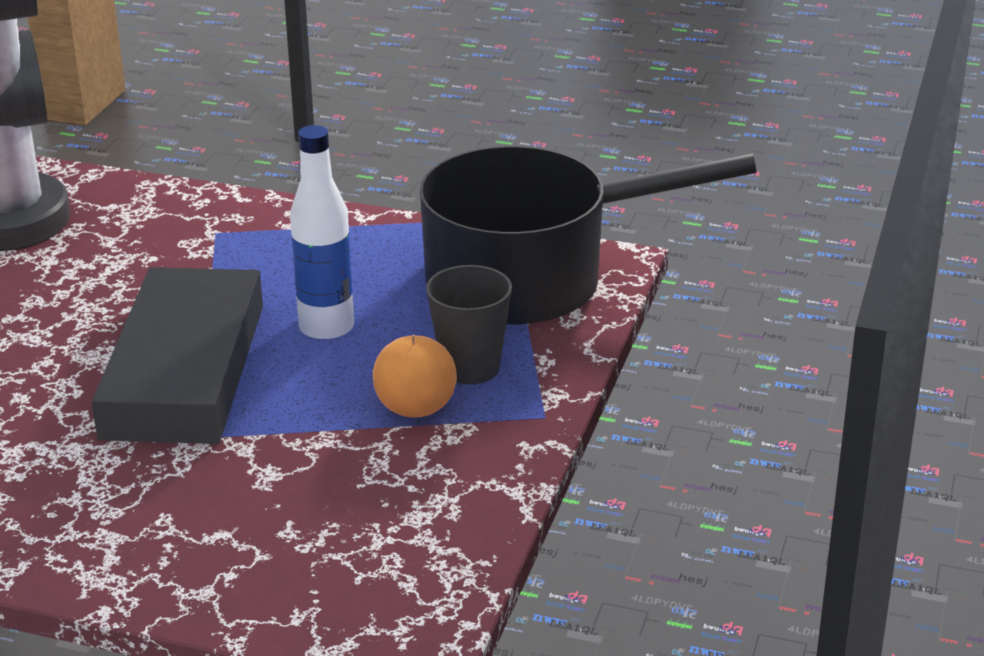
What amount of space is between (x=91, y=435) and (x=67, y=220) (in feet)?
1.431

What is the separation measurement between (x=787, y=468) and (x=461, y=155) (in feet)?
3.691

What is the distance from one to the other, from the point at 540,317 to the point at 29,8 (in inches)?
24.52

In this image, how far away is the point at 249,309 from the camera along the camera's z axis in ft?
6.297

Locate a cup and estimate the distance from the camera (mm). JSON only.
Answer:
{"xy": [470, 318], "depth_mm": 1811}

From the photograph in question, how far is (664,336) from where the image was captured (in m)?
3.291

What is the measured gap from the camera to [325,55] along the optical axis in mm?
4332

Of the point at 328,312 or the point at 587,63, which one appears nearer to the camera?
the point at 328,312

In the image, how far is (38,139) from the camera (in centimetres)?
397.5

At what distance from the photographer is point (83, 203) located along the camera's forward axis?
2.199m

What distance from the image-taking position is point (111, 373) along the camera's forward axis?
1805mm

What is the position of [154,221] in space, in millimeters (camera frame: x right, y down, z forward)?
(-400, -126, 2161)

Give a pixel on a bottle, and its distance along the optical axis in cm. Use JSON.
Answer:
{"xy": [320, 243], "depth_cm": 187.9}

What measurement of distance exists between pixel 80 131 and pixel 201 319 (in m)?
2.242

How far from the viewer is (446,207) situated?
6.770ft

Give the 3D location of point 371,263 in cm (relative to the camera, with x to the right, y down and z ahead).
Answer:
(-13.7, -7.4, 207.5)

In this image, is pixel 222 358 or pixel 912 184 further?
pixel 222 358

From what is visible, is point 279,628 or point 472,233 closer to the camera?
point 279,628

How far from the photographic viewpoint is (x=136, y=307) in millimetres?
1909
